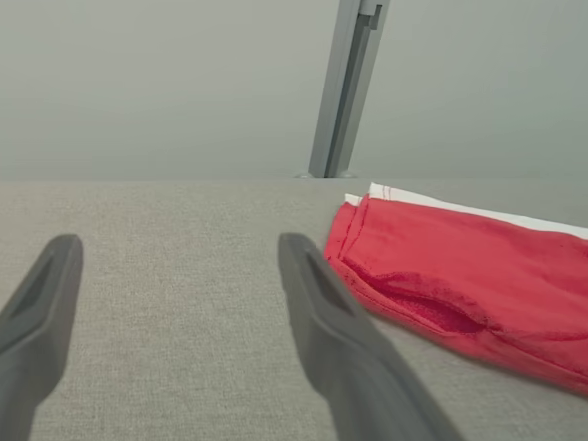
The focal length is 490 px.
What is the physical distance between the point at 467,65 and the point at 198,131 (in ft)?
1.440

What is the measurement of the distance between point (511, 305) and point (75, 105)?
0.664m

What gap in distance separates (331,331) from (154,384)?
18.8 centimetres

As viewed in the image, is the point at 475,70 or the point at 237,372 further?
the point at 475,70

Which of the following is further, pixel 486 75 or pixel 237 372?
pixel 486 75

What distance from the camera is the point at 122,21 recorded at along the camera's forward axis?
68.0 centimetres

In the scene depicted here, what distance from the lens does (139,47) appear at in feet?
2.308

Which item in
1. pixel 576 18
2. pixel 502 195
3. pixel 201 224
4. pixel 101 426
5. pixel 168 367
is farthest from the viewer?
pixel 576 18

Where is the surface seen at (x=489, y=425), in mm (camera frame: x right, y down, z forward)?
(92, 99, 260)

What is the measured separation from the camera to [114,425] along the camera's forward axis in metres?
0.215

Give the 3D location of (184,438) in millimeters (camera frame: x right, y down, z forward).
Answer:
(-49, 99, 218)

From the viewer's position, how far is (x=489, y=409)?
26.9 cm

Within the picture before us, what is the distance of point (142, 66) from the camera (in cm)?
71.8

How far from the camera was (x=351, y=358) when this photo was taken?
7.6 cm

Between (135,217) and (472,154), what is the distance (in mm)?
704

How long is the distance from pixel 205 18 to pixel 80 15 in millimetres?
183

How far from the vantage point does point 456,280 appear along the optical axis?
32.0 cm

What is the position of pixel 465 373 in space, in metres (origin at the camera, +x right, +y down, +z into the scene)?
(0.090, 0.082, 0.287)

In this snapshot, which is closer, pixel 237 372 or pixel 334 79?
pixel 237 372

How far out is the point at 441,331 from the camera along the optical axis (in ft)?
0.975

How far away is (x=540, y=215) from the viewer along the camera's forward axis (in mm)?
487

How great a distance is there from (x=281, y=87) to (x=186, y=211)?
43.5 cm

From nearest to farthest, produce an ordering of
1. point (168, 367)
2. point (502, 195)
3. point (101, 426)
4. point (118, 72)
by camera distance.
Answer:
point (101, 426) → point (168, 367) → point (502, 195) → point (118, 72)
